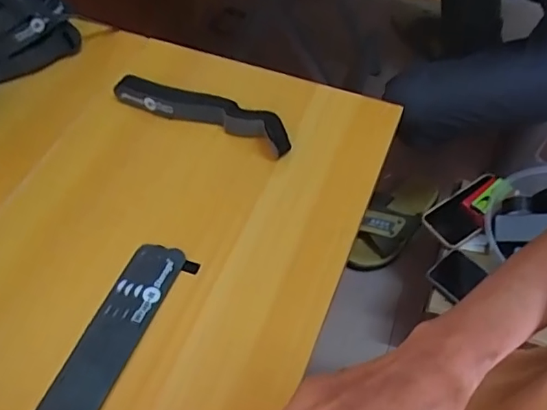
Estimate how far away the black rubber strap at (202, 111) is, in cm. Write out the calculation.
Endpoints: (119, 81), (289, 140)
True size: about 17.9 cm
Apparent size = sqrt((289 - 119)^2 + (140 - 81)^2) = 180 px
Focal length: about 520 px
Distance = focal length * true size / apparent size = 520 * 17.9 / 180 = 51.7 cm
